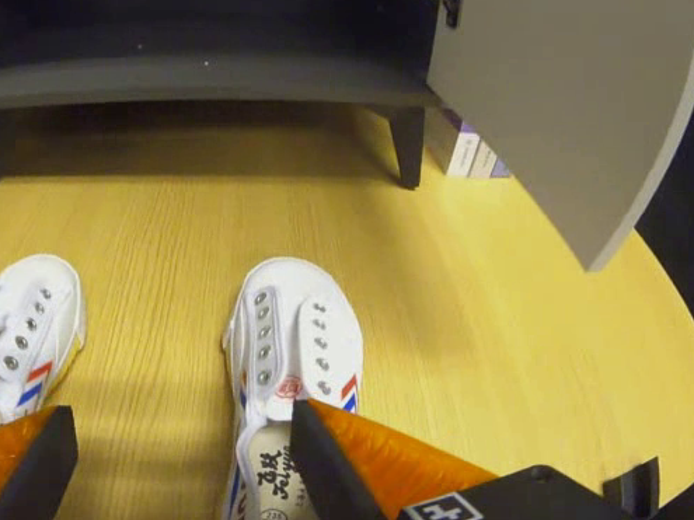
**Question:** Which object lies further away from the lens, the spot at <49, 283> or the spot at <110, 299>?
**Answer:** the spot at <110, 299>

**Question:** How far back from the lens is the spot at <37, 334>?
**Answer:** 210 millimetres

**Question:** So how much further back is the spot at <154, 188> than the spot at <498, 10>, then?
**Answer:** 153 millimetres

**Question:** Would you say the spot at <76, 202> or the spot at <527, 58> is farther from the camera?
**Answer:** the spot at <76, 202>

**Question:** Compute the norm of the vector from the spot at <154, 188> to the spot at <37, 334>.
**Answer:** 244 millimetres

